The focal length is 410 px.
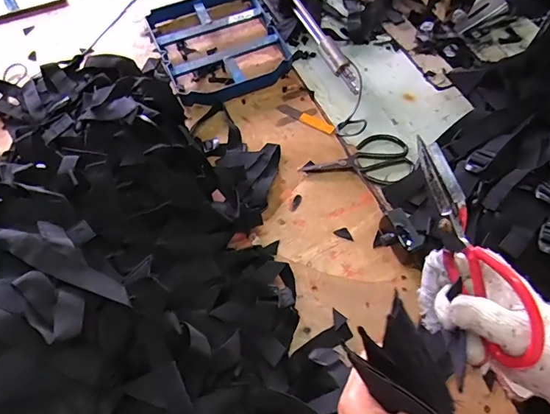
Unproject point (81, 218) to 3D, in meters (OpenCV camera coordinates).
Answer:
(-0.232, 0.013, 0.508)

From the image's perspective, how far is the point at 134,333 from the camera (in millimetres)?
478

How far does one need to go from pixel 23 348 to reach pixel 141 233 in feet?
0.54

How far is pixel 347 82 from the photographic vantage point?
715mm

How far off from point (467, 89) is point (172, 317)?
2.022ft

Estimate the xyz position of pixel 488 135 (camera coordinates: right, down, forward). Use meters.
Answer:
(0.336, -0.112, 0.635)

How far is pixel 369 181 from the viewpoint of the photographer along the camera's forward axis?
2.190ft

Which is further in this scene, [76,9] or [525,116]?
[76,9]

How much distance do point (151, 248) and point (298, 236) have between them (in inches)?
8.97

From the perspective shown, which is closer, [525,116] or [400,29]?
[525,116]

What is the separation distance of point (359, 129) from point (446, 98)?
0.20 meters

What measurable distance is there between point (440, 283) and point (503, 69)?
0.50 meters

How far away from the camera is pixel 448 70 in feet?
2.48

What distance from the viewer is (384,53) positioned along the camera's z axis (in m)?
0.78

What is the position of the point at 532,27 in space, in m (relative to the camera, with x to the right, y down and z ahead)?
(0.524, -0.364, 0.810)

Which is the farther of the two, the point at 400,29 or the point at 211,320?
the point at 400,29

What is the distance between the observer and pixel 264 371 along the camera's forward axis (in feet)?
1.66

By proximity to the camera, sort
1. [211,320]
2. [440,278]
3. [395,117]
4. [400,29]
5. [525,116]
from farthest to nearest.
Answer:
[400,29] → [395,117] → [525,116] → [211,320] → [440,278]

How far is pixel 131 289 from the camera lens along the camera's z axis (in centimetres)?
48.4

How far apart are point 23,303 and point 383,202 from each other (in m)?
0.49

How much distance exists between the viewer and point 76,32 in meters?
0.84

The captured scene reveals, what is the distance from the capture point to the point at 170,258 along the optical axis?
509 mm

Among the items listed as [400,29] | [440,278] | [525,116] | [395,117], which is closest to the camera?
[440,278]
